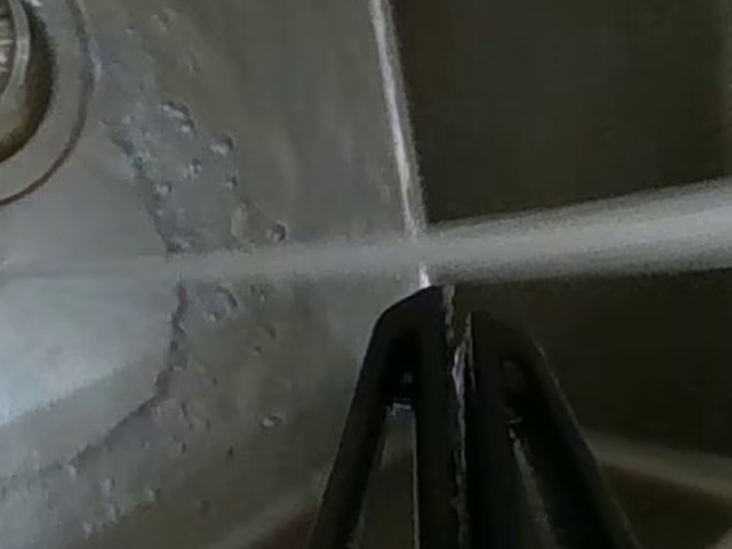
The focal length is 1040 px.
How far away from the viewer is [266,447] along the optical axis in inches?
22.79

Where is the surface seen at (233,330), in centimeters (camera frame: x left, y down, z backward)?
(7.2, 3.1, -56.1)

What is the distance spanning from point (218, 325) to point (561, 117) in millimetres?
209

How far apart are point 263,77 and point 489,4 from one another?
124 millimetres

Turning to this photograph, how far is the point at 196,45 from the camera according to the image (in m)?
0.54

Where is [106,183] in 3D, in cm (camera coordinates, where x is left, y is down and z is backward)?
(12.6, -4.3, -50.8)

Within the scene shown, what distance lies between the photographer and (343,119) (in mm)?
604

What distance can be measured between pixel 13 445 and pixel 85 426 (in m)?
0.04

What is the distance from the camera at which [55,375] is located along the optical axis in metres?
0.49

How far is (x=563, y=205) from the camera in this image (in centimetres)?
56.1

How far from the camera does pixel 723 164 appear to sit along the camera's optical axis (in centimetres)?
49.7

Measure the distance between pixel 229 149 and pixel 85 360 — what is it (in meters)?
0.14

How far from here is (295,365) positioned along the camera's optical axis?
591mm

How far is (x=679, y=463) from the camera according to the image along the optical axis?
55.3 centimetres

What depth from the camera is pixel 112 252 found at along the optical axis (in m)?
0.51

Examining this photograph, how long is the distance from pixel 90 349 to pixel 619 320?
10.85 inches

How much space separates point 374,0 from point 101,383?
0.27m

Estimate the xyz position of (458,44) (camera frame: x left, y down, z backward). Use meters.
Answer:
(-0.050, -0.123, -0.577)
